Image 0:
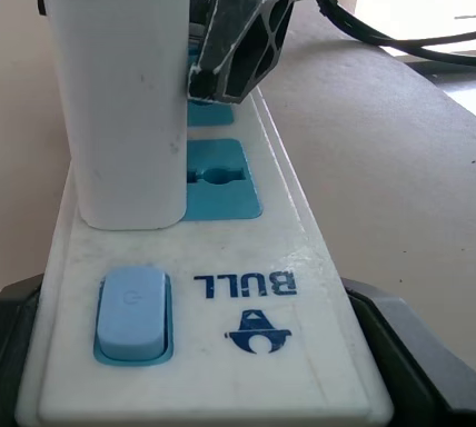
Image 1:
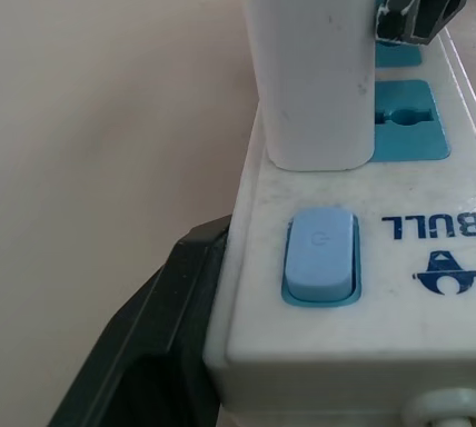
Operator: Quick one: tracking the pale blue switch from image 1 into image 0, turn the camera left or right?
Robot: Left
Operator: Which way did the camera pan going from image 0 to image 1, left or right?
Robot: Left
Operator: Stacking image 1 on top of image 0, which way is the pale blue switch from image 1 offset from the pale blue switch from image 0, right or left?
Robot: Right
